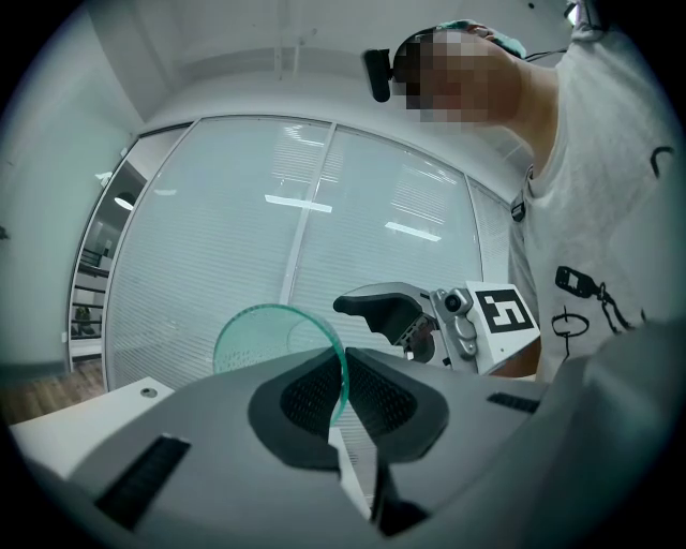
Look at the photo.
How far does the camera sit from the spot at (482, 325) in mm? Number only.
118
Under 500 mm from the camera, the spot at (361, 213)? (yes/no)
no
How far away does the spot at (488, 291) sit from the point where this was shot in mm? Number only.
142
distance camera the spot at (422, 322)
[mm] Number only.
169
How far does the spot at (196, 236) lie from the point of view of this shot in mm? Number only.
577
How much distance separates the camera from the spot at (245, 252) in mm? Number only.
610
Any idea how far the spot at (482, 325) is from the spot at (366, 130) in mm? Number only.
1298
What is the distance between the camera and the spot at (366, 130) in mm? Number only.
902
